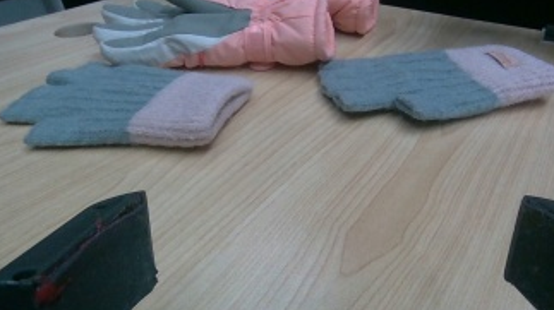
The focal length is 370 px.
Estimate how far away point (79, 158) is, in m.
0.22
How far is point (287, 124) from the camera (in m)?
0.24
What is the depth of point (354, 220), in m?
0.18
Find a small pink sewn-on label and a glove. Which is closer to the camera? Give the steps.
Small pink sewn-on label: at (508, 62), depth ≈ 27.4 cm
Glove: at (102, 105), depth ≈ 24.3 cm
Depths: 24.3 < 27.4
Closer: glove
